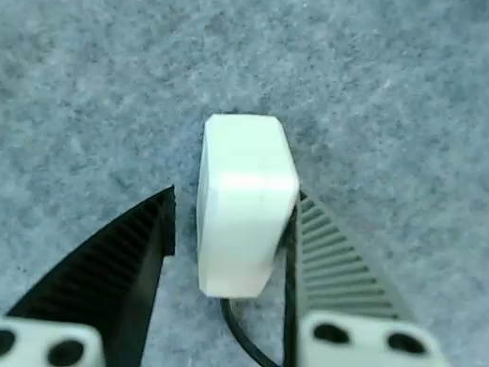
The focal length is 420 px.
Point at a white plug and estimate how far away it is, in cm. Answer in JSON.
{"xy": [248, 187], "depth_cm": 10.1}
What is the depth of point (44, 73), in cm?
11.3
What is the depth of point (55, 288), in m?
0.088
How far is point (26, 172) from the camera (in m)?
0.128
